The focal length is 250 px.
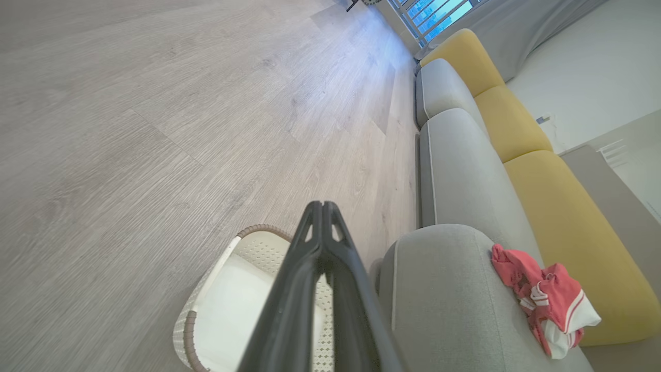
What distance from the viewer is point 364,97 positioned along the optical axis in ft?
4.777

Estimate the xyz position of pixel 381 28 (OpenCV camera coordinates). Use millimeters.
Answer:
(570, -1603, 2689)

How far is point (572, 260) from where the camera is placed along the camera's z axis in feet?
3.626

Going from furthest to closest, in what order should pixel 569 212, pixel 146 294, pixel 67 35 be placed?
pixel 569 212
pixel 67 35
pixel 146 294

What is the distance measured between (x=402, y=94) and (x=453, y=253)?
170.1 cm

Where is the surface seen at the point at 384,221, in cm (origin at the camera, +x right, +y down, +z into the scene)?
(22.6, 17.5, 100.9)

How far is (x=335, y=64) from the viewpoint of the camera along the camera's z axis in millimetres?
1388

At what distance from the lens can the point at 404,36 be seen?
3.231 m

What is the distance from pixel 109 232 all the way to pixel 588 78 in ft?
10.976

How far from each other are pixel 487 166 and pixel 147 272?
132.3 cm

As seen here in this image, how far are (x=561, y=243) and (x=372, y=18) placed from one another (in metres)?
2.533

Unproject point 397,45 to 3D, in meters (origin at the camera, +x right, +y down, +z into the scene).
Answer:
(0.792, -1.520, 2.873)

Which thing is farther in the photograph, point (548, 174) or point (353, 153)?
point (548, 174)

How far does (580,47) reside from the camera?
96.43 inches

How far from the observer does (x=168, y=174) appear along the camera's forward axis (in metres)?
0.513

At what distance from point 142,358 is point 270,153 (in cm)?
52.3

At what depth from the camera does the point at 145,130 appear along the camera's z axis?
20.50 inches

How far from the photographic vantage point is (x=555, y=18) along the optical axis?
268.9 cm

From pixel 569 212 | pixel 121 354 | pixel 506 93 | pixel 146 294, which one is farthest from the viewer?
pixel 506 93

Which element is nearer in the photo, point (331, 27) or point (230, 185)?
point (230, 185)

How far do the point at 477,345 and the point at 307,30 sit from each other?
4.774 feet

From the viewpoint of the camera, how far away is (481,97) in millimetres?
2576

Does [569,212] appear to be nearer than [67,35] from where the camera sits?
No
